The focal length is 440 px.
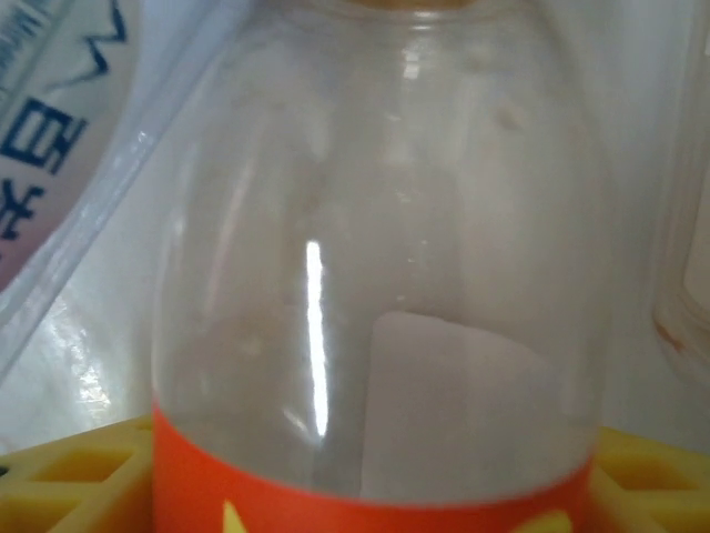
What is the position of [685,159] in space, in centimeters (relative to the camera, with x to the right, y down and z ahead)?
(6.7, -2.2, 8.7)

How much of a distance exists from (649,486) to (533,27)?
8.4cm

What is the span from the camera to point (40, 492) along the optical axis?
0.059 m

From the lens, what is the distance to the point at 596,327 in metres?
0.097

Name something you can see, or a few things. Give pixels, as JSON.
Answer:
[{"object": "orange-labelled bottle", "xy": [377, 278]}]

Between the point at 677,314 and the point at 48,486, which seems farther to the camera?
the point at 677,314

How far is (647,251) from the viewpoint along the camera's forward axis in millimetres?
92

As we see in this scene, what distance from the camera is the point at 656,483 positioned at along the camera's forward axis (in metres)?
0.066

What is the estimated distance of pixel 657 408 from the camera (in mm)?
100

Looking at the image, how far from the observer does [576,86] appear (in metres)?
0.085

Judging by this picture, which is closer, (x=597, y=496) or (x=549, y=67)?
(x=597, y=496)

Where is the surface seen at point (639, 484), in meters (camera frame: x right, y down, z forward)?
(0.045, 0.034, 0.068)

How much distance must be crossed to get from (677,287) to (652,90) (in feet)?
0.131

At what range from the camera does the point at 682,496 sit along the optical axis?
0.058 metres

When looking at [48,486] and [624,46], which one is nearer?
[48,486]

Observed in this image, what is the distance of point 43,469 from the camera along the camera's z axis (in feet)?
0.212
